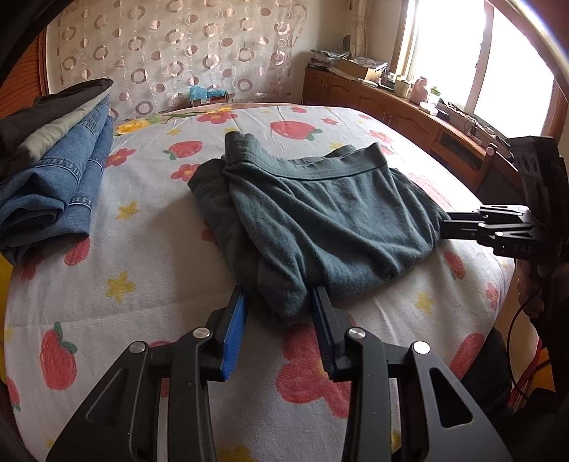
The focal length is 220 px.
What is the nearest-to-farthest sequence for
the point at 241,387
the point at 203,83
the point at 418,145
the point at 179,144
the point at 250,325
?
the point at 241,387 < the point at 250,325 < the point at 179,144 < the point at 418,145 < the point at 203,83

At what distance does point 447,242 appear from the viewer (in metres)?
0.178

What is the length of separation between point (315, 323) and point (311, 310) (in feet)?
0.042

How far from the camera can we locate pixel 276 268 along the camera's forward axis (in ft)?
0.366

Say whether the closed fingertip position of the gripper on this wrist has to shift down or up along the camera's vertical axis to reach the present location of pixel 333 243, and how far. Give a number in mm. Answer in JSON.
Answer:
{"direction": "up", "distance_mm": 32}

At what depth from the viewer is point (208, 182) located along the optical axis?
0.523 feet

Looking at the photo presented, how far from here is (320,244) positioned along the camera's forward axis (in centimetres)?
13.2

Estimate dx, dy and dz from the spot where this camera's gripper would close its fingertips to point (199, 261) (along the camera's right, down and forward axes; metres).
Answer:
(-0.052, -0.021, 0.007)

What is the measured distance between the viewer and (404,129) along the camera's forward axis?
1057 millimetres

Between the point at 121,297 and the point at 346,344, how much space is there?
0.435ft

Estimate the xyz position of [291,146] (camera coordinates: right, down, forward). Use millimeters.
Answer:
(16, -114, 254)

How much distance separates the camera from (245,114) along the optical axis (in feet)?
1.044

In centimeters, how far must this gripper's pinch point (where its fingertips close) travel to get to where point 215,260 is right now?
4.7

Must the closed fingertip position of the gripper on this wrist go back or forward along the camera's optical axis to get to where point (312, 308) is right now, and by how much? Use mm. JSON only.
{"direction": "back", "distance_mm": 23}

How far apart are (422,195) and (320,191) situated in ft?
0.379

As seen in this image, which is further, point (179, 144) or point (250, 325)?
point (179, 144)

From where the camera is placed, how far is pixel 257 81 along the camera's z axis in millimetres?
1541

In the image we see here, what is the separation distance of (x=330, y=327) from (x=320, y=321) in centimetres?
1.1

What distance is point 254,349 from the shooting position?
10.6 centimetres

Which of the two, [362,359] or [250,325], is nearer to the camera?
[362,359]

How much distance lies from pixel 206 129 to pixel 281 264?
25.5 cm

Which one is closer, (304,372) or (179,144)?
(304,372)

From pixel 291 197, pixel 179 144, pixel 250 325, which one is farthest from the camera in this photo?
pixel 179 144

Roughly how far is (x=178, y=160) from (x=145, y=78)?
68.41 inches

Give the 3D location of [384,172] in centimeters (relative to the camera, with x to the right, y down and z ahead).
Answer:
(10.6, -6.7, 19.5)

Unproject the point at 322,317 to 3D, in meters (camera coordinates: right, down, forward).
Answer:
(0.018, 0.033, 0.088)

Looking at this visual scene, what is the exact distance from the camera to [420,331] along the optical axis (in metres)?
0.118
